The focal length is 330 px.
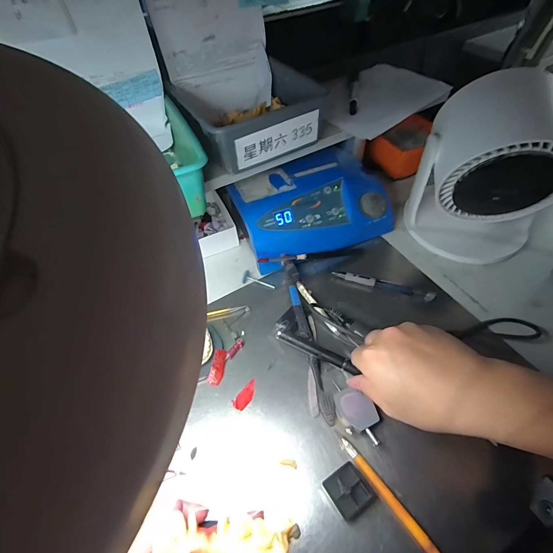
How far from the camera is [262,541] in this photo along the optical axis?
0.504 ft

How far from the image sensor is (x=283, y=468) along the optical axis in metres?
0.32

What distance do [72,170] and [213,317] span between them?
1.082 ft

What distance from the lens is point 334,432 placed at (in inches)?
13.11

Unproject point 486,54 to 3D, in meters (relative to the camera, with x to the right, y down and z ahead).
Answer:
(0.383, -0.407, 0.603)

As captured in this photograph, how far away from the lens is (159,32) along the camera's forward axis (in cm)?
41.3

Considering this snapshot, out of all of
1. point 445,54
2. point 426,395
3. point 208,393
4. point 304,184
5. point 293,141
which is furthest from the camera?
point 445,54

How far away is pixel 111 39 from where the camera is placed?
1.195 ft

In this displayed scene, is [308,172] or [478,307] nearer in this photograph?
[478,307]

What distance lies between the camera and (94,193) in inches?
3.96

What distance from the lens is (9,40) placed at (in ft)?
1.08

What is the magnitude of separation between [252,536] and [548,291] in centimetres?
46.9

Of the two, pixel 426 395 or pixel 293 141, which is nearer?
pixel 426 395

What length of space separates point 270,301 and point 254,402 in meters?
0.14

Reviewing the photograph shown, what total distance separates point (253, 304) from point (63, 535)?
37.3 cm

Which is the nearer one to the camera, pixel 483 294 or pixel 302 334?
pixel 302 334

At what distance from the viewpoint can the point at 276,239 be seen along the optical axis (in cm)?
44.5

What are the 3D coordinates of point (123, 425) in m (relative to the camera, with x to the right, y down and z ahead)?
(-0.041, 0.040, 0.088)

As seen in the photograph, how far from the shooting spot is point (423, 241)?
492 millimetres

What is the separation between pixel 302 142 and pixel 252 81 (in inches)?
6.21

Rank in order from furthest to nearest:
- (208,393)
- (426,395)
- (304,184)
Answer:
(304,184) → (208,393) → (426,395)

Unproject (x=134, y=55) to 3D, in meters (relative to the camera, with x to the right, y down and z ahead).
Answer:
(-0.162, -0.251, 0.375)

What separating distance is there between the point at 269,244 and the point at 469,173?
256 millimetres
